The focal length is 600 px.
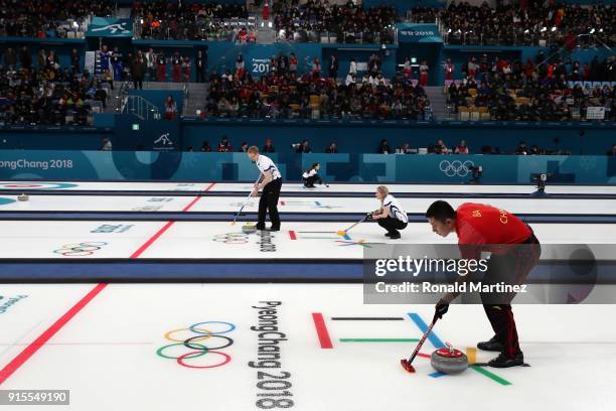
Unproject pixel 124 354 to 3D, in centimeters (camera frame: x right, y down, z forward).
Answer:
(-145, 117, 471)

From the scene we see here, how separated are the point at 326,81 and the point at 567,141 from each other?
11.2m

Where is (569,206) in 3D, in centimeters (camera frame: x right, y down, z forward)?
(675, 1, 1545)

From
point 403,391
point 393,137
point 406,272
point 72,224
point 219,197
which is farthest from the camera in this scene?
point 393,137

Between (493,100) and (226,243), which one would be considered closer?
(226,243)

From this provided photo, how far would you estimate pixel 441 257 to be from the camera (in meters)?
7.96

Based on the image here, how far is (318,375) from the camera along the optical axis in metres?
4.38

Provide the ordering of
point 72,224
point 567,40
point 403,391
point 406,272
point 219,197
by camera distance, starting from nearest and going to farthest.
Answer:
point 403,391 → point 406,272 → point 72,224 → point 219,197 → point 567,40

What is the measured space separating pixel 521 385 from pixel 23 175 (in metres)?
21.5

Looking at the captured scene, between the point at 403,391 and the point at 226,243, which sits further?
the point at 226,243

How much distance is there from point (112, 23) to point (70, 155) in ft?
42.2

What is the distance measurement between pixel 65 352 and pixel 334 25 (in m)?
29.7

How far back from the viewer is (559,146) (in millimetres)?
26641

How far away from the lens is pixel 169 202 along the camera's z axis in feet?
49.2

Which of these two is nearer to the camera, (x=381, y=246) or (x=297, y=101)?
(x=381, y=246)

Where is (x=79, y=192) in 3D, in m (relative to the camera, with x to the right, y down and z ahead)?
(-6.51, -0.36, 17.00)

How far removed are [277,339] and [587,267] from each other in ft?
17.3

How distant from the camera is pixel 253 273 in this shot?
24.5ft

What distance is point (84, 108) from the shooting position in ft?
83.3

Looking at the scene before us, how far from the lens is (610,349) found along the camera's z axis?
16.4 feet

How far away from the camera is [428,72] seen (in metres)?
34.7

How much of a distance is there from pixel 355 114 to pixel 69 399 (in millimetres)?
23360

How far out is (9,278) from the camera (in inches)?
278
